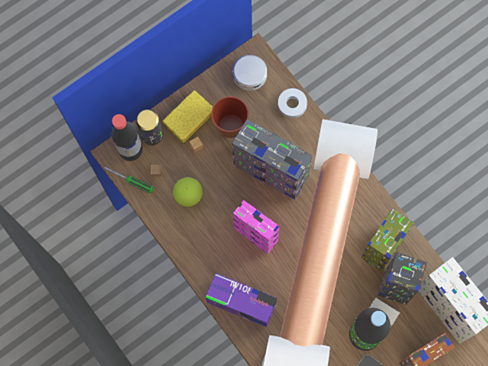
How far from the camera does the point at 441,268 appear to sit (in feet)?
7.805

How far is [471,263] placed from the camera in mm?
3363

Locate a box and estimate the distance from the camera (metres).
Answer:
(428, 352), 2.353 metres

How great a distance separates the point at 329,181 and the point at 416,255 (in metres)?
0.596

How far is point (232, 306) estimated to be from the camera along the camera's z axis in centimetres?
247.5

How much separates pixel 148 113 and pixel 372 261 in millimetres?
632

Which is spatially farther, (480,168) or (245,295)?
(480,168)

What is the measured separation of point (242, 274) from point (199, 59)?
570 millimetres

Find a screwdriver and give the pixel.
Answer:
(134,181)

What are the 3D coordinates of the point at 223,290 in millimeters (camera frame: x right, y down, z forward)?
(-47, 247, 2485)

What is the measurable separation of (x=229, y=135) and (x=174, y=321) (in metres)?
0.904

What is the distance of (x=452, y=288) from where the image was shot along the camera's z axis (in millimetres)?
2367

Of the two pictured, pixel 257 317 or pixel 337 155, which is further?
pixel 257 317

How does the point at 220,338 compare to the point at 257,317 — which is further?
the point at 220,338

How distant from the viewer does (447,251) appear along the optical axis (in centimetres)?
337.4

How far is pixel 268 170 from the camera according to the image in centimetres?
250.0

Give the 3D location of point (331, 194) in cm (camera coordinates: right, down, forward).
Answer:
(16.7, 2.3, 206.0)

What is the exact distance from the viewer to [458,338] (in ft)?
8.219

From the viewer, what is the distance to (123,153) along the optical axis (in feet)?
8.519
